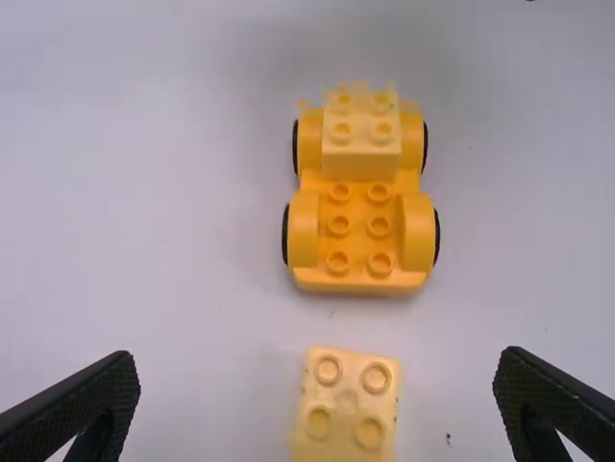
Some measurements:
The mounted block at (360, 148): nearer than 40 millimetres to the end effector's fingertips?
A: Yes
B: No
B

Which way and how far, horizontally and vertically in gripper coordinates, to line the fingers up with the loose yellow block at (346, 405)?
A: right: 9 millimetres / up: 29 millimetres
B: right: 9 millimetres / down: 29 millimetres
B

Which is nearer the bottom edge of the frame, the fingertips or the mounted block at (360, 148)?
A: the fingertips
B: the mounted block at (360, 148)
A

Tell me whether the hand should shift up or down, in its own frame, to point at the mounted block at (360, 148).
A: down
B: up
B

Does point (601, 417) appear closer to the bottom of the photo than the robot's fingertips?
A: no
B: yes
B

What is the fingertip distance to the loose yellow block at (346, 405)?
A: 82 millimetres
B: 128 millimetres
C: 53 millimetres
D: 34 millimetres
D

